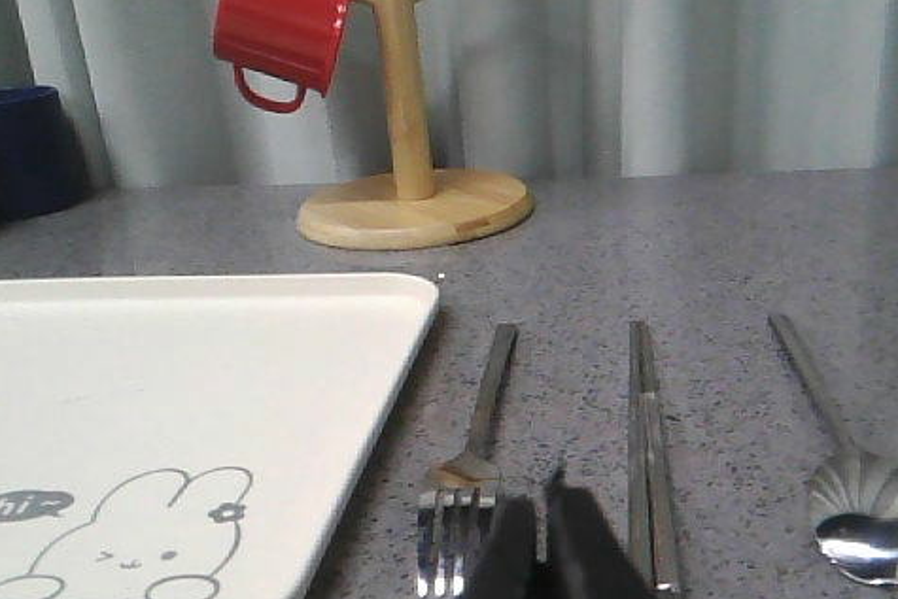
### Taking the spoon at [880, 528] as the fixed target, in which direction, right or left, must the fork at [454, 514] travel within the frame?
right

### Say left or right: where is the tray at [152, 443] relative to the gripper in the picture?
left

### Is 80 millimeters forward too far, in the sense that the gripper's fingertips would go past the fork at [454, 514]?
No.

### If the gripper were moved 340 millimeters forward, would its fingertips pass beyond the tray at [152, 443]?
Yes.

